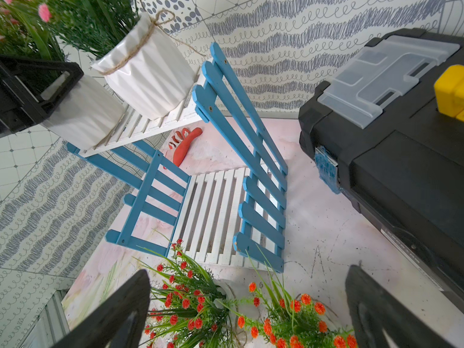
| vertical error from the tool axis to the jute twine at (154, 24), wrist view (cm; use signs: + is up) | 12 |
| the jute twine at (154, 24) lateral position vs fingertips (cm; positive means right) | -10 |
| forward distance from fingertips along the tool axis to the jute twine at (154, 24) (cm) | 20 |
